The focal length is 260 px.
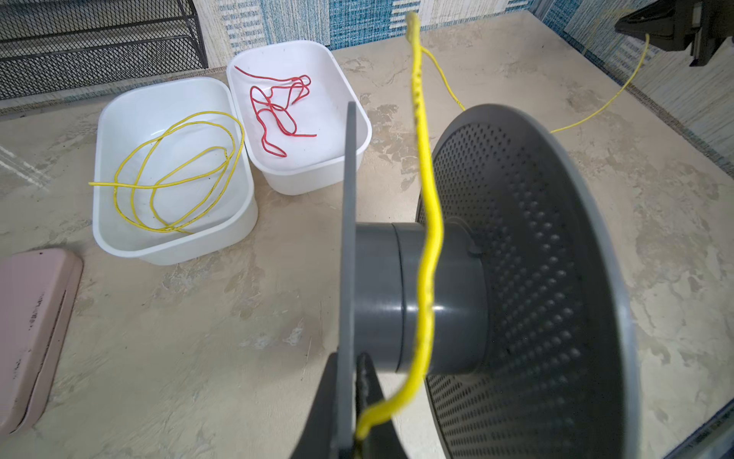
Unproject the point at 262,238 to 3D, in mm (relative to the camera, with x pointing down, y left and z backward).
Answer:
(21, 117, -337)

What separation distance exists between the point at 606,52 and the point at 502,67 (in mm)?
273

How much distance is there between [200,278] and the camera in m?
0.31

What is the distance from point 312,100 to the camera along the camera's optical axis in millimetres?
445

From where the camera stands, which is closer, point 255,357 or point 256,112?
point 255,357

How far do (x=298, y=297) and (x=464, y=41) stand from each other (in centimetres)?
61.2

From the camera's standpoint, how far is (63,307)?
27.8 centimetres

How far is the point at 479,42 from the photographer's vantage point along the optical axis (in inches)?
22.41

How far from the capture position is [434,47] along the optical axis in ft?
1.81

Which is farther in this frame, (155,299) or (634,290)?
(634,290)

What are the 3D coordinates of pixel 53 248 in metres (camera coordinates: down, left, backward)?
(0.029, 0.336, -0.288)

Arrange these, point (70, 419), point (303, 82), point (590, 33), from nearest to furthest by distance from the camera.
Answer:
point (70, 419), point (303, 82), point (590, 33)

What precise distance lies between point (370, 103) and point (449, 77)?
0.596ft

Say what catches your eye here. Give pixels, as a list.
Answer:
- thin red cord (278,107)

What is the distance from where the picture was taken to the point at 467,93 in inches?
19.32

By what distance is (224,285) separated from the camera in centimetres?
30.9

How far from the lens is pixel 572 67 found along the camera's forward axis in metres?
0.55

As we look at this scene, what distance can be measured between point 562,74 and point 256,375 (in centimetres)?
74.4
